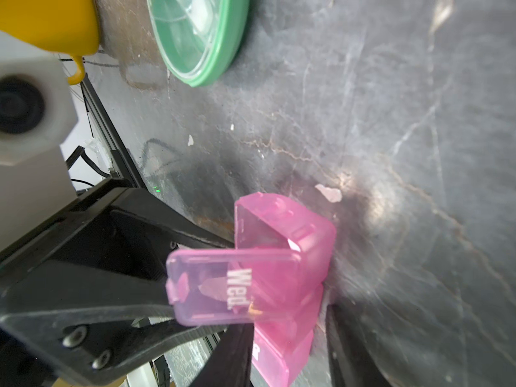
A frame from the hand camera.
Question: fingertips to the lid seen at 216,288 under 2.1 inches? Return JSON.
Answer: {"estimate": true}

